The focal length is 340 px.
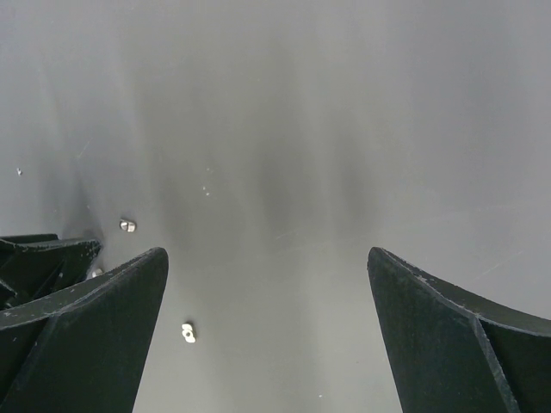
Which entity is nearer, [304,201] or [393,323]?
[393,323]

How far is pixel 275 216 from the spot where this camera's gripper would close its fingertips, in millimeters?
102

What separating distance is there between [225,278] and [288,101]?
5.57 inches

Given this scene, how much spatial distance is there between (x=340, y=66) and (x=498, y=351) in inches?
8.14

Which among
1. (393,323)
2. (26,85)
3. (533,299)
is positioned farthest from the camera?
(26,85)

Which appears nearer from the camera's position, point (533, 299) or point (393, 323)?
point (393, 323)

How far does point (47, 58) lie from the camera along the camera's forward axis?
0.925 feet

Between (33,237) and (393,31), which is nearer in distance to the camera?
(393,31)

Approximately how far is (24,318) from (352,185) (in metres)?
0.199

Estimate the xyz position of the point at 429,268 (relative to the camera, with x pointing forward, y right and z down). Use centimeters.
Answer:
(22.9, 10.5, 4.0)

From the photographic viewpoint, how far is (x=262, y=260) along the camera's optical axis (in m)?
0.256

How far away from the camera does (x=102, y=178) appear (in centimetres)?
28.1

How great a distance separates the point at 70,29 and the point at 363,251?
0.294m

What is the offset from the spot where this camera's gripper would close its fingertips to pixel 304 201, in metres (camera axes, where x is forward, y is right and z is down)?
(0.095, 0.025, -0.026)

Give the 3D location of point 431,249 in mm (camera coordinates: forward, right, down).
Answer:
(227, 106, 27)

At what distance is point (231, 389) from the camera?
0.894 ft

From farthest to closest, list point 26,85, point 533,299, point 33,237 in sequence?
point 26,85 → point 33,237 → point 533,299

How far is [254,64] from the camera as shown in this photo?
0.796ft

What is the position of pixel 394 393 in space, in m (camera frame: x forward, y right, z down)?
(0.242, 0.087, 0.134)

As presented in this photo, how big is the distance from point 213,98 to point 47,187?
17.2 centimetres

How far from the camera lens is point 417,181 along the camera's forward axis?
0.225 m

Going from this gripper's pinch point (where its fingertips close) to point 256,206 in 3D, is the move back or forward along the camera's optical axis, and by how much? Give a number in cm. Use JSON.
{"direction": "forward", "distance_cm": 10.3}

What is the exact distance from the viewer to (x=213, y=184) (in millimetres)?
259

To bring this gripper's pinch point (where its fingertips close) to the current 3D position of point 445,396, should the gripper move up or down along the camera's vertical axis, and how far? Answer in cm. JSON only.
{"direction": "down", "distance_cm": 2.7}

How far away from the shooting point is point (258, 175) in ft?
0.820

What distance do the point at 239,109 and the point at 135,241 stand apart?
13.8 cm

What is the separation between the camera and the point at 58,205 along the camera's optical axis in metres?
0.294
